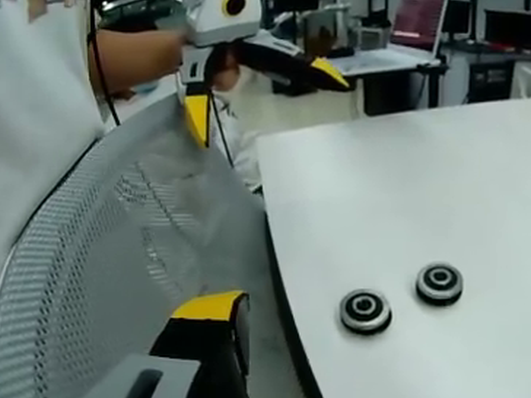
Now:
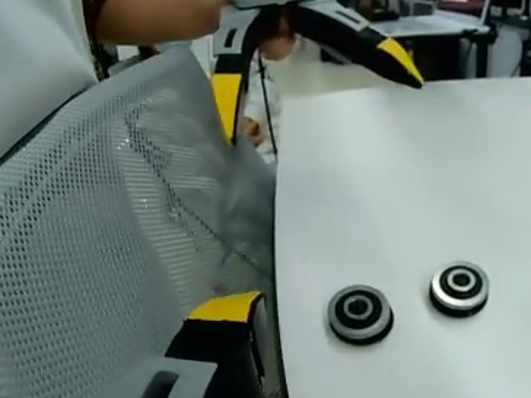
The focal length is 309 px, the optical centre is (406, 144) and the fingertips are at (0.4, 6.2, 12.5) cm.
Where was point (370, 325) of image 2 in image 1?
[375, 318]
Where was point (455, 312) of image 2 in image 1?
[439, 302]
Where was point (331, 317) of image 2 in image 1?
[343, 314]
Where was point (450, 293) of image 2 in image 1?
[432, 287]
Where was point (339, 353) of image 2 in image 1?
[351, 343]
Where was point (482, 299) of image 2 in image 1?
[458, 290]
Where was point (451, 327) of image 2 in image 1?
[437, 314]
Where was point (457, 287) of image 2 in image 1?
[437, 282]
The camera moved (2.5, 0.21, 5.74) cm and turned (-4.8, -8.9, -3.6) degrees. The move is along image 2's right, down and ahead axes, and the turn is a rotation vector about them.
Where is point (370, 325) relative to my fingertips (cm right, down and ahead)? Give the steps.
In image 1: (375, 318)
Lens distortion: large, but it mostly cancels out here
Without the rotation = (375, 318) rotated by (4.8, 8.9, 3.6) degrees = (414, 284)
Disparity in x = 414 - 370 = 44 px
Pixels from centre = 414 - 406 = 8 px
Depth = (focal length × move right - pixels from centre × move ahead) / disparity = (309 × 2.5 - 8 × 5.74) / 44 = (772.5 - 45.92) / 44 = 726.58 / 44 = 16.5 cm
Right of the camera ≈ -2.2 cm
Down from the camera ≈ 11.1 cm
Offset = (right, down, depth) - fingertips = (-2.2, 11.1, 16.5) - (0.4, 6.2, 12.5) = (-2.6, 4.9, 4.0) cm
Between the fingers? no
